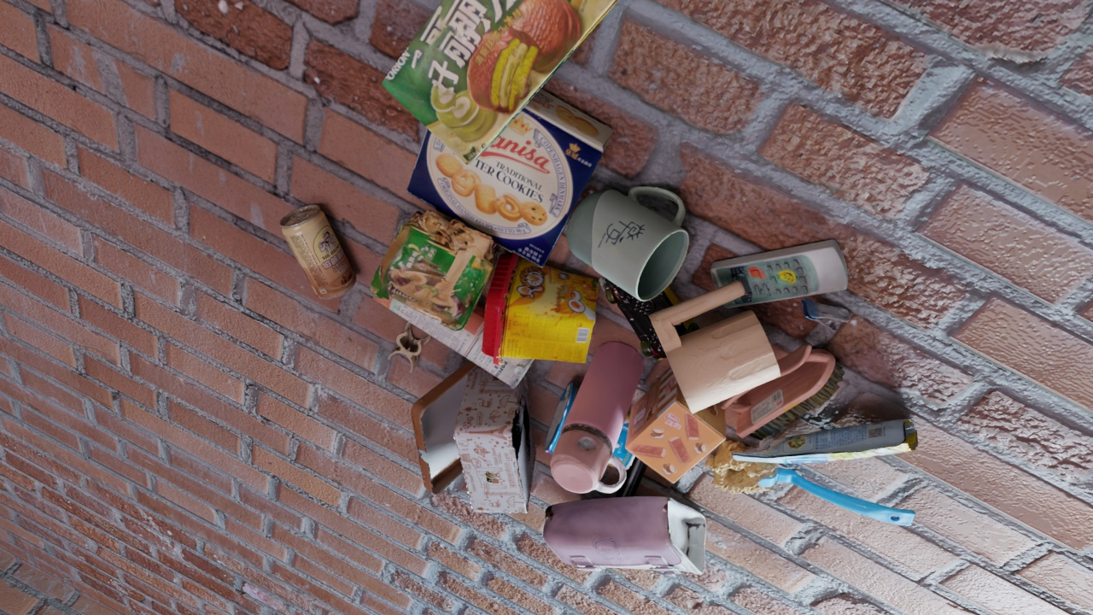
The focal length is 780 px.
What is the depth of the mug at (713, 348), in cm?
84.4
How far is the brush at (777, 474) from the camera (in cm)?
98.5
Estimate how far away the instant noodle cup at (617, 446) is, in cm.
103.4
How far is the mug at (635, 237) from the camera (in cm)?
81.6
